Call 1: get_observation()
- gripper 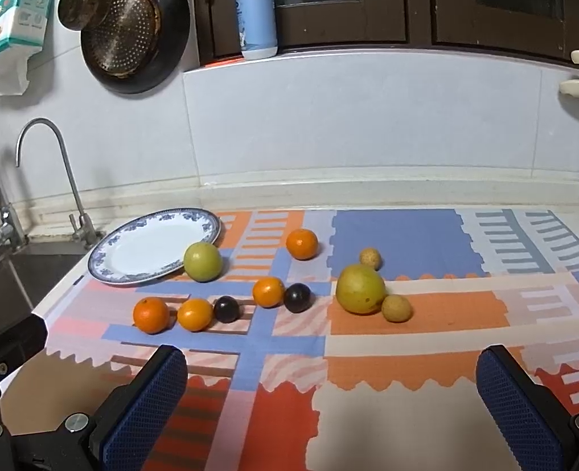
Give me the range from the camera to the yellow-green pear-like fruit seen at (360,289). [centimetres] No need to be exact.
32 cm
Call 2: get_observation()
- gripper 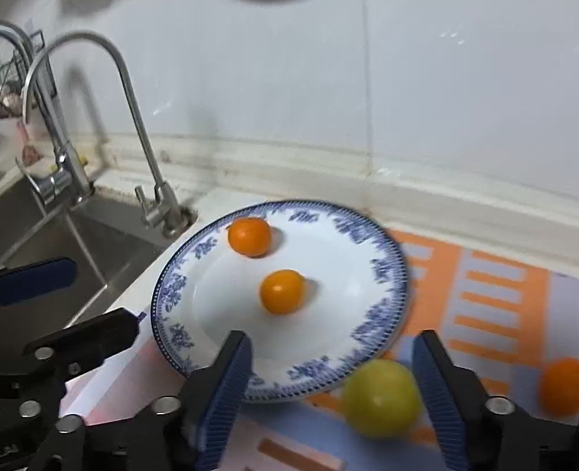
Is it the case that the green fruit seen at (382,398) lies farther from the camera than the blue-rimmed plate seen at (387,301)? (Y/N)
N
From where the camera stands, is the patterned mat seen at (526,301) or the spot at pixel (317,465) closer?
the spot at pixel (317,465)
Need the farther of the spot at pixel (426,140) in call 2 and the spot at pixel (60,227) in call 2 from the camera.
the spot at pixel (60,227) in call 2
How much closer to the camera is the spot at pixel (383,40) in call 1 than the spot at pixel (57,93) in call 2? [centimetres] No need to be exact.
9 cm
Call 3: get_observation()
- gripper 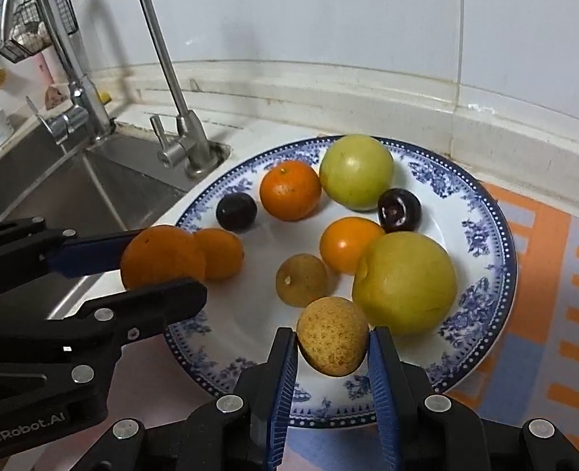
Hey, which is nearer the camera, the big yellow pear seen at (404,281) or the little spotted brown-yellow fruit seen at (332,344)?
the little spotted brown-yellow fruit
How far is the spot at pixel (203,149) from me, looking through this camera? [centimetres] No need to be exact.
33 cm
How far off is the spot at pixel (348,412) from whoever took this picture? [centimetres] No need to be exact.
14 cm
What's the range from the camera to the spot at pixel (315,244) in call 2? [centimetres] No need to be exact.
33 cm
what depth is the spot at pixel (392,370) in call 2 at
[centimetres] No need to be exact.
18 cm
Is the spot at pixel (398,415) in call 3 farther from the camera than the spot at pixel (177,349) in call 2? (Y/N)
N
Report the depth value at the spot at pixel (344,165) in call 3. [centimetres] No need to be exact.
21 cm
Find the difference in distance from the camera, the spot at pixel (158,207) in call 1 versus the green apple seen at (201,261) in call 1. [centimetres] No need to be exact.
23 cm
